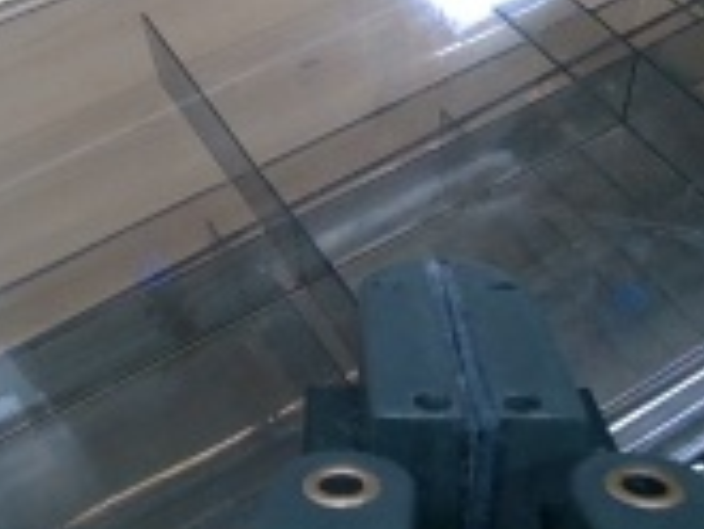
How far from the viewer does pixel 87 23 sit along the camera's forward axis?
0.576ft

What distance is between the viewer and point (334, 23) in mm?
202

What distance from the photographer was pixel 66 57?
0.177 metres

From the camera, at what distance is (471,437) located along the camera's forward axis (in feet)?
0.264

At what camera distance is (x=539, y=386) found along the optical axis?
0.085 metres

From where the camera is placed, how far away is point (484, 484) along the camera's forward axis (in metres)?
0.081

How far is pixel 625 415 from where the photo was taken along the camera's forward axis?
0.328 feet

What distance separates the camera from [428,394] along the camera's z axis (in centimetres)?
8.4

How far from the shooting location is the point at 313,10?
198mm
